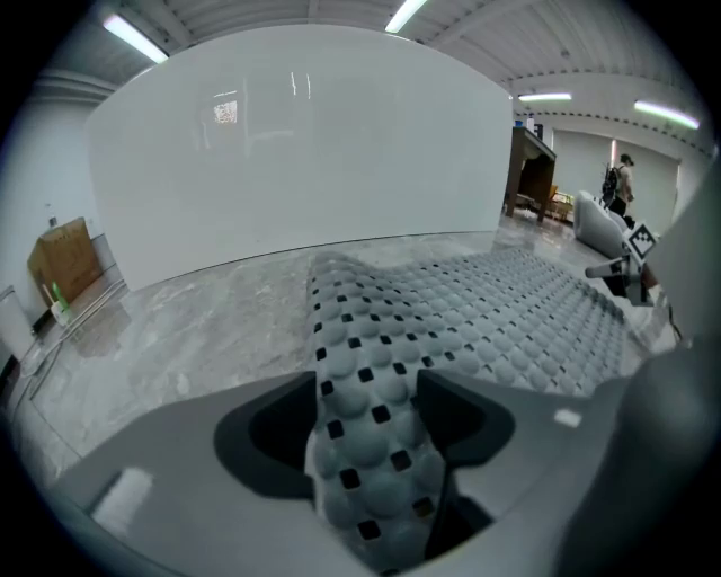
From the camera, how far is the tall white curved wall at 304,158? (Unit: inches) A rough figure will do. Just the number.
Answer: 12
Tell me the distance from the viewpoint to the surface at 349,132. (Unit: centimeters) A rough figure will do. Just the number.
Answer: 30
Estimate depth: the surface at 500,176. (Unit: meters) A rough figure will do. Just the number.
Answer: 0.46
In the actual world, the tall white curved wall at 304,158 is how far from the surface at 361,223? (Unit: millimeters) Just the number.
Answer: 201
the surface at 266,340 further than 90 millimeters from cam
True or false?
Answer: True
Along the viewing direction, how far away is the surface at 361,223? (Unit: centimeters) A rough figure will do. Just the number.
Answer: 42
